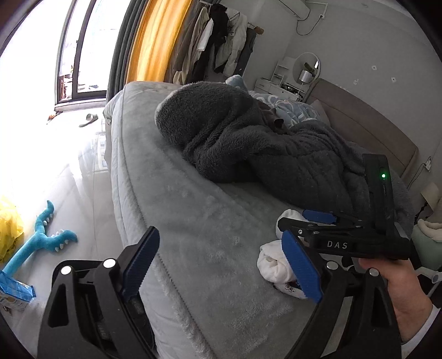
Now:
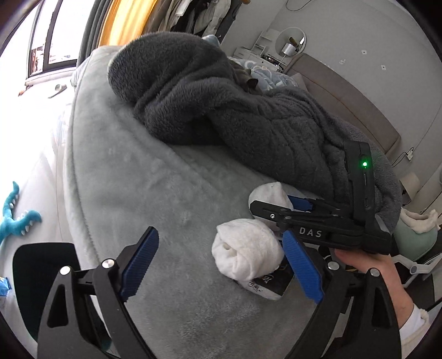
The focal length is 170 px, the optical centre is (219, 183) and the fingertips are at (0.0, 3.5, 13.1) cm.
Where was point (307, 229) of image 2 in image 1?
[334, 242]
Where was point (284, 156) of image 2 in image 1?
[310, 188]
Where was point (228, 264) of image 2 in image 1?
[271, 271]
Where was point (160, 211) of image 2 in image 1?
[217, 236]
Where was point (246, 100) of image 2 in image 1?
[277, 144]
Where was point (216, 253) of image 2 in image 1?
[261, 265]
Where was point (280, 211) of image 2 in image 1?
[307, 226]
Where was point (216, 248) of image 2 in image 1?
[261, 262]
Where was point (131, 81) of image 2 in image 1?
[181, 127]
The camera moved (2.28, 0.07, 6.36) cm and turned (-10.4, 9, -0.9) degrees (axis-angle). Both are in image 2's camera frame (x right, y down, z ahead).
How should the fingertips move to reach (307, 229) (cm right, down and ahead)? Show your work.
In image 1: (334, 242)
Lens distortion: too large to triangulate
Estimated depth ≈ 13.5 cm
Right of the camera ≈ 7.9 cm
Down from the camera ≈ 4.2 cm
From the fingertips = (right, down, depth) - fingertips = (7.9, 4.2, 13.5) - (0.0, 3.5, 13.1) = (7.9, 0.7, 0.4) cm
Between the fingers? no
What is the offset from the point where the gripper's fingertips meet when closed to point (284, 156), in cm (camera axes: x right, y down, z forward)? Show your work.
In image 1: (310, 188)
Lens distortion: too large to triangulate
Estimated depth ≈ 30.5 cm
Right of the camera ≈ 12.4 cm
Down from the camera ≈ -5.1 cm
From the fingertips = (right, down, depth) - fingertips = (12.4, -5.1, 30.5) - (0.0, 3.5, 13.1) = (12.4, -8.6, 17.4) cm
Between the fingers? no
